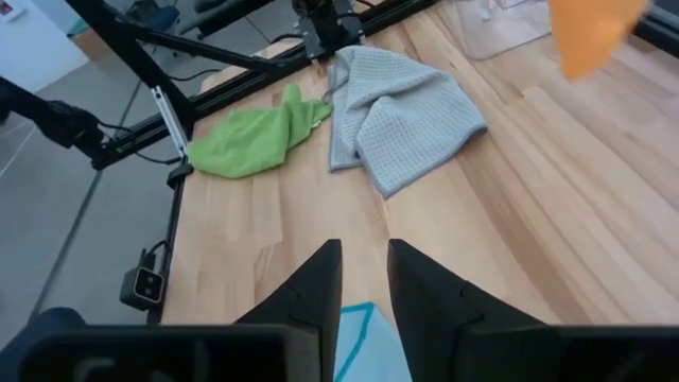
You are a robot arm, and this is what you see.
the spot at pixel (108, 202) distance to camera (centimetres): 240
the spot at pixel (18, 103) distance to camera (centimetres): 63
the spot at pixel (48, 149) distance to camera (centimetres): 351
